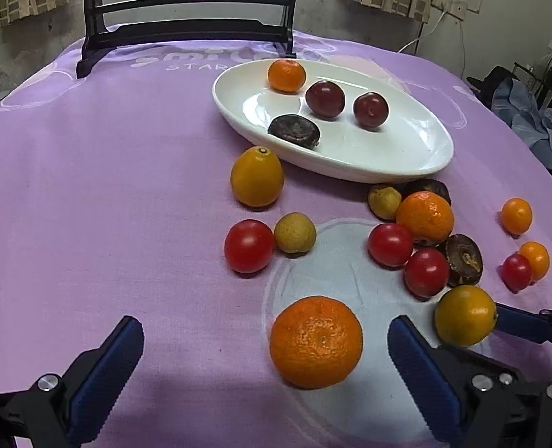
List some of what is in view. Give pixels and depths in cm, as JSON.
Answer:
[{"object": "white plate", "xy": [425, 158], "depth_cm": 27.9}, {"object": "orange", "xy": [425, 216], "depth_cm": 18.7}]

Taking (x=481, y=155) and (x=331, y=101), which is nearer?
(x=331, y=101)

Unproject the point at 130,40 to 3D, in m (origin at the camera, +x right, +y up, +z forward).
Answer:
(-0.250, 0.326, 0.412)

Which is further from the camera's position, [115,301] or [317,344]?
[115,301]

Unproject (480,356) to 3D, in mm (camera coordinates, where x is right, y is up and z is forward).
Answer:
(104, -65, 115)

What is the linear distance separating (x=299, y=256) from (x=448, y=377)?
13.1 cm

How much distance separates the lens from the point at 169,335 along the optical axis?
144 mm

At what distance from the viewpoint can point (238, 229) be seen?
0.552 ft

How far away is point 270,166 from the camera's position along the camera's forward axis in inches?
7.69

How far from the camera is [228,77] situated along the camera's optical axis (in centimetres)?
30.2

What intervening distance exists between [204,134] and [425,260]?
0.706ft

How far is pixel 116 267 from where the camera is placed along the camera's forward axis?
0.542ft

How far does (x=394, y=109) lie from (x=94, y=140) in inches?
13.86

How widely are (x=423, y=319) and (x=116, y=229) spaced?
211mm

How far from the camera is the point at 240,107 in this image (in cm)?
29.6

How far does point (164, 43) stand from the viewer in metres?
0.446

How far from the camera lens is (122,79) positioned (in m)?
0.343

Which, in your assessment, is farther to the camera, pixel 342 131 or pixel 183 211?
pixel 342 131
